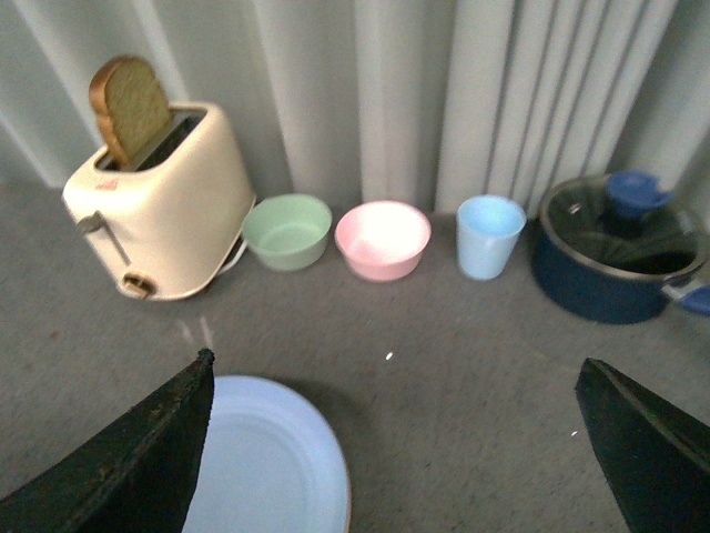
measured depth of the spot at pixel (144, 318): 535 millimeters
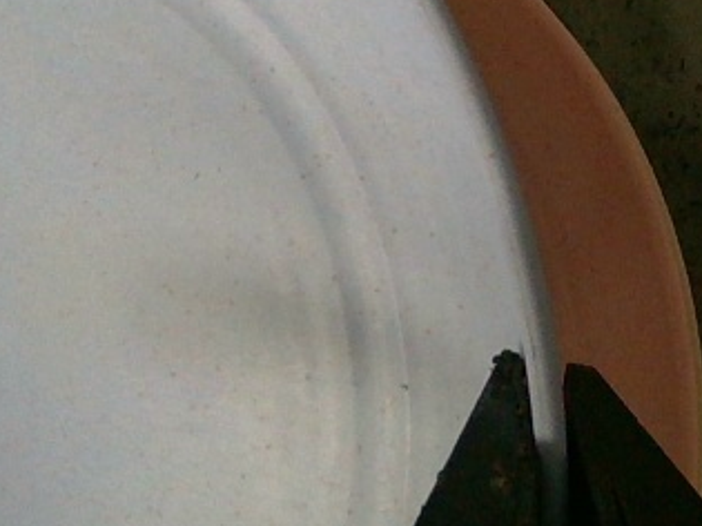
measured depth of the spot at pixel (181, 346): 137 millimeters
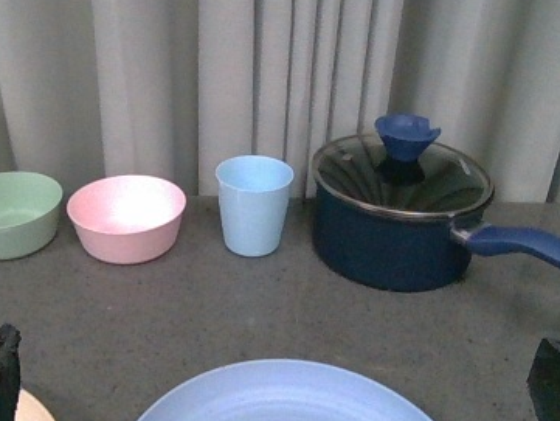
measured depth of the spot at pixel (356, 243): 568 millimeters
